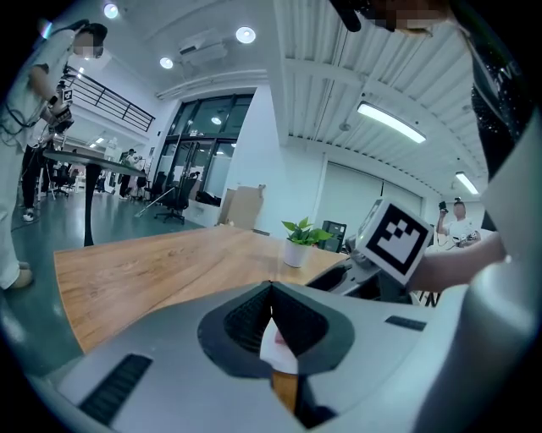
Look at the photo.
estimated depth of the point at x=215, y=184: 3.49 metres
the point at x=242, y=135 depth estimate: 3.02 metres
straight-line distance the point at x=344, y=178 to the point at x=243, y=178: 2.57 metres
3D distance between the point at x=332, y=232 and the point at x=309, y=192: 1.11 metres
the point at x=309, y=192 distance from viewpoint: 2.96 metres
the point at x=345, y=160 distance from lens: 2.81 metres
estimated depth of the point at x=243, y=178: 3.09 metres
